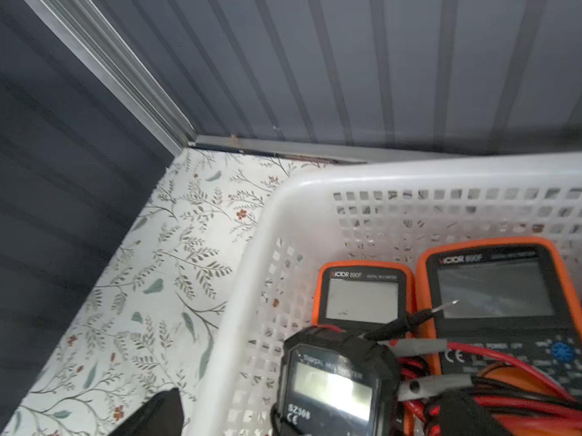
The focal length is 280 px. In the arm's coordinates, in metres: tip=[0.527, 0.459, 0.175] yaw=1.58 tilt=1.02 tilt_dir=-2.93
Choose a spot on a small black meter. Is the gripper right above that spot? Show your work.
Small black meter: at (340, 377)
Spot straight below the gripper: (351, 413)
Gap right in the image ≈ -0.005 m
Gap up in the image ≈ 0.016 m
Image right, in the arm's axes = (cos(yaw), sin(yaw)) = (cos(1.58), sin(1.58)) = (-0.009, 1.000)
Image up, in the arm's axes = (-sin(yaw), cos(yaw)) = (-1.000, -0.009)
Move = gap right * image right + gap up * image up = -0.005 * (-0.009, 1.000) + 0.016 * (-1.000, -0.009) = (-0.016, -0.005) m
New position = tip + move = (0.527, 0.459) + (-0.016, -0.005) = (0.511, 0.454) m
Length of the move = sqrt((-0.016)^2 + (-0.005)^2) = 0.017 m
Lined up (within 0.02 m)? 0.017 < 0.02, so yes
